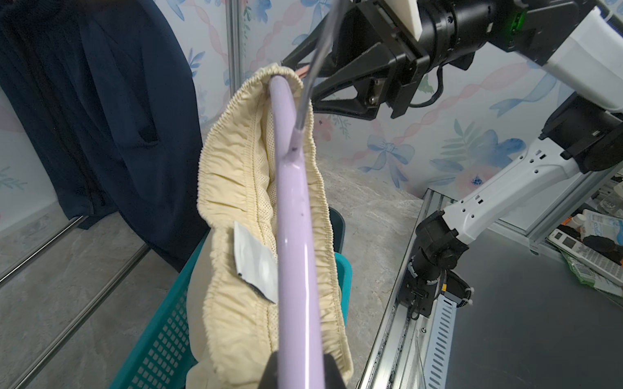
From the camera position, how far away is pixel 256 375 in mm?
109

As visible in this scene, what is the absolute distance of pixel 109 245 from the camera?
54.1cm

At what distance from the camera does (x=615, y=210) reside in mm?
835

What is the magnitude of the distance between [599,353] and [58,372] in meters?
0.969

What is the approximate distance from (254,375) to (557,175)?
1.635 feet

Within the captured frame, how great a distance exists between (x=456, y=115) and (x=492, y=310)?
1.445ft

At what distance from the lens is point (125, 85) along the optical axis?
0.318 m

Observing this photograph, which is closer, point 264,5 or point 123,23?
point 123,23

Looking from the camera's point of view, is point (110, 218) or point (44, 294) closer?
point (44, 294)

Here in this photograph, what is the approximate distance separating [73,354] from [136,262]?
150mm

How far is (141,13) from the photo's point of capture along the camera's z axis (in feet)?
0.916

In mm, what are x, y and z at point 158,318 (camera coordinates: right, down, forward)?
(-208, 158, 360)

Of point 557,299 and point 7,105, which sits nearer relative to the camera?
point 7,105

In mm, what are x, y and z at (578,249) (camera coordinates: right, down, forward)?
(704, 137, 727)

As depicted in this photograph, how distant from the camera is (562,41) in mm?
268

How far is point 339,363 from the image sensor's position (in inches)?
4.93

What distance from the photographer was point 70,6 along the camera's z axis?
0.295 metres
